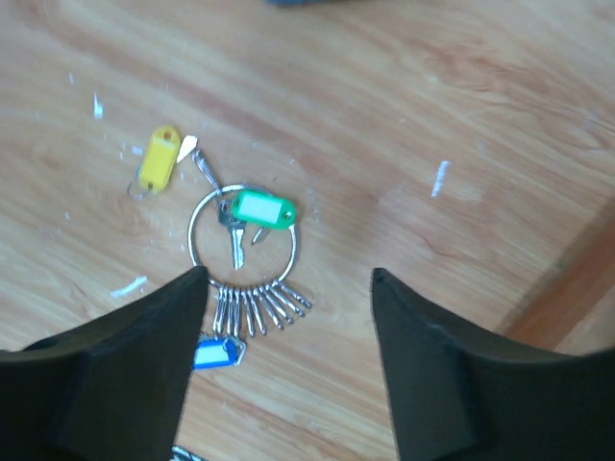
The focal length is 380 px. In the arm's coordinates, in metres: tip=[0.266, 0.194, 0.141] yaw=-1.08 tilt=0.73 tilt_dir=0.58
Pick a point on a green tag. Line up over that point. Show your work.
Green tag: at (253, 206)
Where the gripper would land: (309, 230)
Gap right in the picture ≈ -0.039 m
Gap up in the picture ≈ 0.018 m
Picture right, in the arm's axes = (cos(yaw), sin(yaw)) = (cos(-1.08), sin(-1.08)) = (0.471, -0.882)
Picture up, in the arm's axes = (-sin(yaw), cos(yaw)) = (0.882, 0.471)
Move = gap right × picture right + gap up × picture up = -0.039 × (0.471, -0.882) + 0.018 × (0.882, 0.471) = (-0.002, 0.043) m
Goal = tip + move = (0.266, 0.194) + (-0.002, 0.043) = (0.264, 0.237) m
Length of the move = √((-0.002)² + 0.043²) = 0.043 m
Already lined up (within 0.02 m)? 0.043 ≥ 0.02, so no
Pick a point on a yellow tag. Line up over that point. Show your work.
Yellow tag: at (165, 141)
Where the gripper would land: (309, 230)
Gap right in the picture ≈ -0.104 m
Gap up in the picture ≈ 0.064 m
Picture right, in the arm's axes = (cos(yaw), sin(yaw)) = (cos(-1.08), sin(-1.08)) = (0.471, -0.882)
Picture up, in the arm's axes = (-sin(yaw), cos(yaw)) = (0.882, 0.471)
Move = gap right × picture right + gap up × picture up = -0.104 × (0.471, -0.882) + 0.064 × (0.882, 0.471) = (0.007, 0.122) m
Goal = tip + move = (0.266, 0.194) + (0.007, 0.122) = (0.273, 0.316) m
Length of the move = √(0.007² + 0.122²) = 0.122 m
Already lined up (within 0.02 m)? 0.122 ≥ 0.02, so no
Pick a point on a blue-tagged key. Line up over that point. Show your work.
Blue-tagged key: at (216, 351)
Where the gripper would land: (309, 230)
Gap right in the picture ≈ -0.072 m
Gap up in the picture ≈ -0.096 m
Picture right, in the arm's axes = (cos(yaw), sin(yaw)) = (cos(-1.08), sin(-1.08)) = (0.471, -0.882)
Picture up, in the arm's axes = (-sin(yaw), cos(yaw)) = (0.882, 0.471)
Move = gap right × picture right + gap up × picture up = -0.072 × (0.471, -0.882) + (-0.096) × (0.882, 0.471) = (-0.119, 0.018) m
Goal = tip + move = (0.266, 0.194) + (-0.119, 0.018) = (0.147, 0.212) m
Length of the move = √((-0.119)² + 0.018²) = 0.120 m
Already lined up (within 0.02 m)? 0.120 ≥ 0.02, so no
